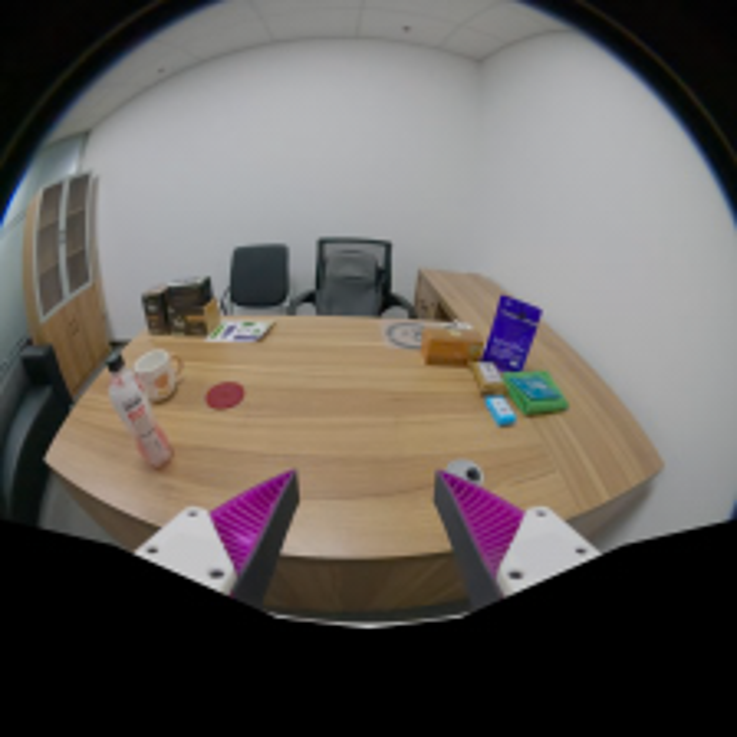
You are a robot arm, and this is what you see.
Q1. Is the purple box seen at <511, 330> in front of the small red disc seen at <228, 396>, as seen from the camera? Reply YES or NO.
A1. NO

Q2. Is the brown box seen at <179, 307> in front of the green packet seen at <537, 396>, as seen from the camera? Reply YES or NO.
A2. NO

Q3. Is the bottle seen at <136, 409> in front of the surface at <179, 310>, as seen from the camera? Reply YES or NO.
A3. YES

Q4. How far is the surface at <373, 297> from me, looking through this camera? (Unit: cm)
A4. I'd estimate 145.4 centimetres.

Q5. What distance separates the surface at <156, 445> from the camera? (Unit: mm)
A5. Roughly 361 millimetres from the viewpoint.

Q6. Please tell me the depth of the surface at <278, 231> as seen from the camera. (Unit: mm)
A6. Its depth is about 1717 millimetres.

